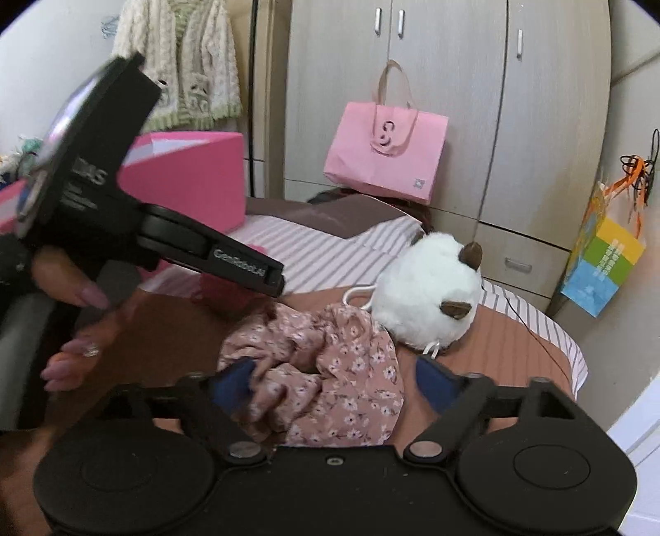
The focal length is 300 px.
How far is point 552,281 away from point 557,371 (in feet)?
2.86

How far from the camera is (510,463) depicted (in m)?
0.05

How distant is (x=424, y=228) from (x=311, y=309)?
0.65 meters

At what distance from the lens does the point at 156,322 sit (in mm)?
210

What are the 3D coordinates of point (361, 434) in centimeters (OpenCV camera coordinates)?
(1.1, 5.7, 11.4)

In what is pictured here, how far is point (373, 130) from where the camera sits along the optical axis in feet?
2.57

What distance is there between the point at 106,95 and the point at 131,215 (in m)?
0.07

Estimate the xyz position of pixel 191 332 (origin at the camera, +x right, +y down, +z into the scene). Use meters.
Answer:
(-0.104, 0.030, 0.206)

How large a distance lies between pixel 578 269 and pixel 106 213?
676 mm

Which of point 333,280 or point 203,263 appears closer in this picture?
point 203,263

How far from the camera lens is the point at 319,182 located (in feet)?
3.42

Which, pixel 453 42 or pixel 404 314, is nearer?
pixel 404 314

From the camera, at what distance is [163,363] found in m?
0.18

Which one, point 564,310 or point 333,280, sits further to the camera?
point 564,310

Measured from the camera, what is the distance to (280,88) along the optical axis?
1.07 metres

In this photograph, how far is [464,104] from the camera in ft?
2.33

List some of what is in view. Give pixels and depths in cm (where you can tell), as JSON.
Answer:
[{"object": "brown wooden board", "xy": [173, 326], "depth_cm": 20.8}, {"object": "wardrobe", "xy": [454, 103], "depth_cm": 72.3}, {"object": "floral scrunchie", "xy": [330, 371]}]

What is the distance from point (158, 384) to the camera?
165mm
